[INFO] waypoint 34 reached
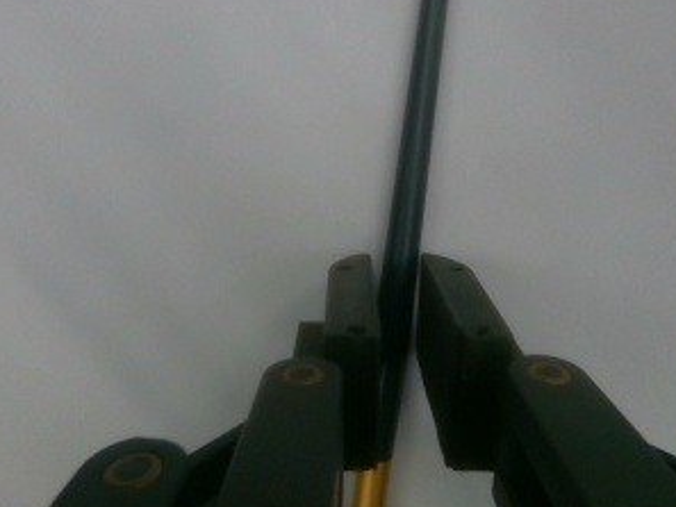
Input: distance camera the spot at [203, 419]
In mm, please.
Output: 115 mm
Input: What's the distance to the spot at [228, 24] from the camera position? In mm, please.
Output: 106 mm
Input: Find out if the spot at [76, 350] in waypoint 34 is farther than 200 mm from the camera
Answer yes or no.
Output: No
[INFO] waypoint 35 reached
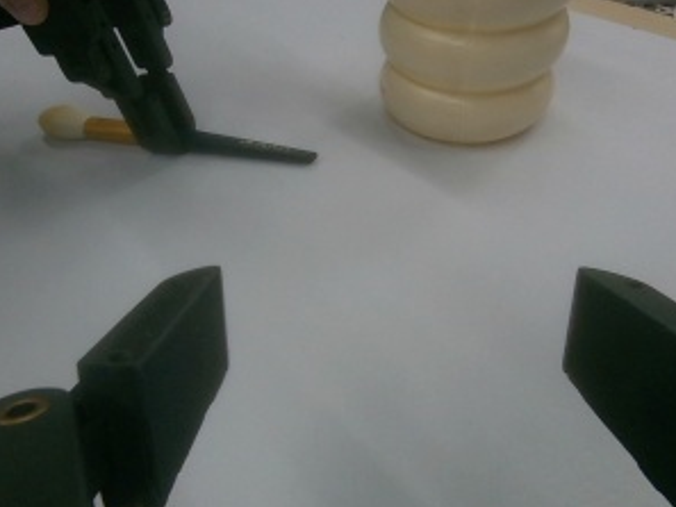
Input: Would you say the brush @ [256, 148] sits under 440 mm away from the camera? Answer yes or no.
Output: Yes
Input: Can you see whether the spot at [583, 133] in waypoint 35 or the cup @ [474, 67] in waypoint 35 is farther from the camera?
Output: The spot at [583, 133] in waypoint 35
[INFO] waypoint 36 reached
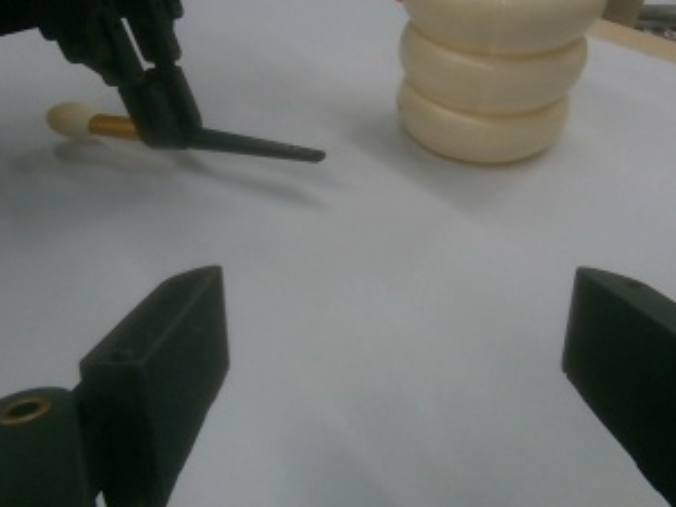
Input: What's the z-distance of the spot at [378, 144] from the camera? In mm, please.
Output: 308 mm
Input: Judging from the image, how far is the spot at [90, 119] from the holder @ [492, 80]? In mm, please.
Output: 240 mm
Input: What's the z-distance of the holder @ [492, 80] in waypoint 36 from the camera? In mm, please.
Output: 247 mm
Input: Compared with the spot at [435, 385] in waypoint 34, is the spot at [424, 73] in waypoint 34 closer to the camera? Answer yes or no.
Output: No
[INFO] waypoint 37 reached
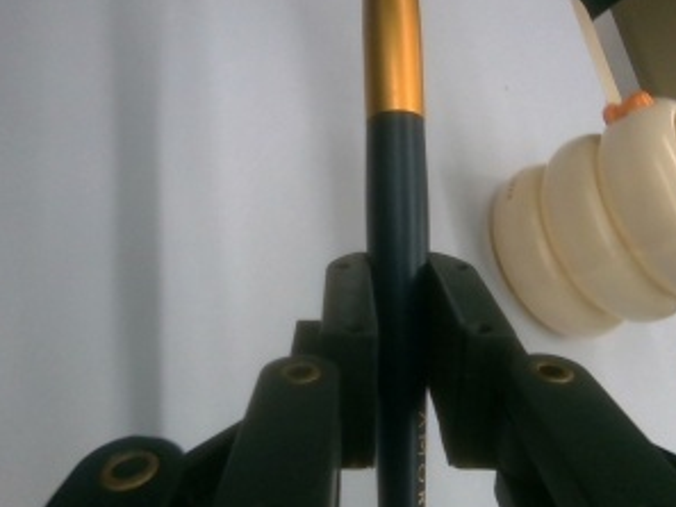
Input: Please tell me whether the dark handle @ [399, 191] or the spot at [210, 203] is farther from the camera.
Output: The spot at [210, 203]
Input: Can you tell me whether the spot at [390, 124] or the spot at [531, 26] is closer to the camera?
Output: The spot at [390, 124]
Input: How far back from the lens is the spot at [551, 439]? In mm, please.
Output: 53 mm
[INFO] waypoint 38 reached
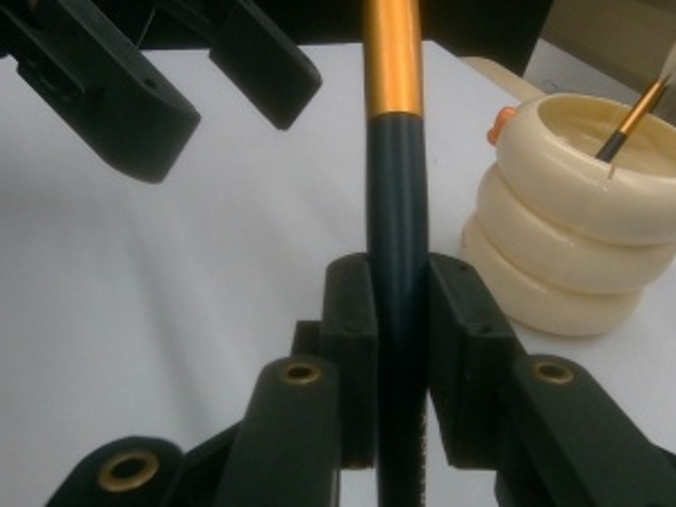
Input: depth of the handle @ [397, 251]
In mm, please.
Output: 85 mm
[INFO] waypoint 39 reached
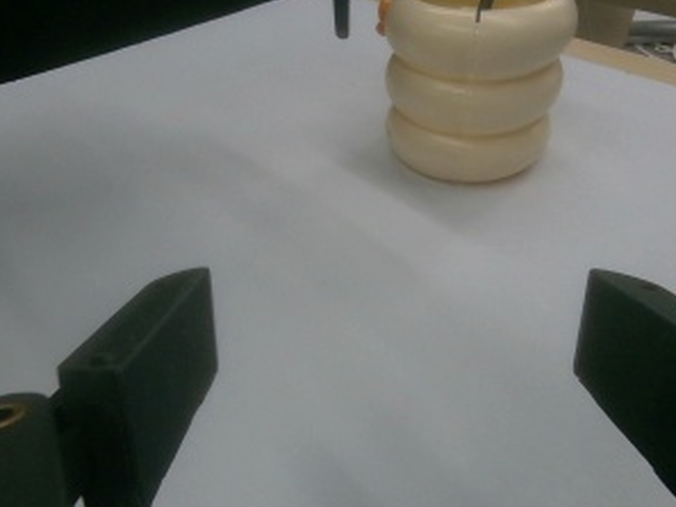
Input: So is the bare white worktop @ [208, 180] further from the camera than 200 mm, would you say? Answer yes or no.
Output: Yes
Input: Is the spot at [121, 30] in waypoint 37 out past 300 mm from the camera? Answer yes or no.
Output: No
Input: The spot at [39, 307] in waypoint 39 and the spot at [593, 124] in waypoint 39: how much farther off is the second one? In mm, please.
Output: 94 mm
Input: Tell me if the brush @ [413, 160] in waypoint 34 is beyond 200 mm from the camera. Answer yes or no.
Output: No
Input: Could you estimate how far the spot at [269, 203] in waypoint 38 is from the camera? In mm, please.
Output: 316 mm
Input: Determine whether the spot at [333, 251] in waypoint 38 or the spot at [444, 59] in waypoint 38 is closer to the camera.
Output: The spot at [333, 251] in waypoint 38
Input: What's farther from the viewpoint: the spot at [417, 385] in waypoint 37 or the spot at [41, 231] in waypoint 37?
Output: The spot at [41, 231] in waypoint 37
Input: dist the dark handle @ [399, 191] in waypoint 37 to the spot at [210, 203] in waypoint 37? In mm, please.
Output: 110 mm
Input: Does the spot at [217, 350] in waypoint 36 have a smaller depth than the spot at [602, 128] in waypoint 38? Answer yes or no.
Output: Yes
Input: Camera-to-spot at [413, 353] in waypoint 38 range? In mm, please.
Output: 86 mm
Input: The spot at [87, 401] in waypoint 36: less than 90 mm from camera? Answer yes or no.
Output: Yes
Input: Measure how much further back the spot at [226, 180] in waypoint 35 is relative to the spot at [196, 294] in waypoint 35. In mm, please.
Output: 192 mm
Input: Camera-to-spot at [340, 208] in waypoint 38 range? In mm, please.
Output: 322 mm
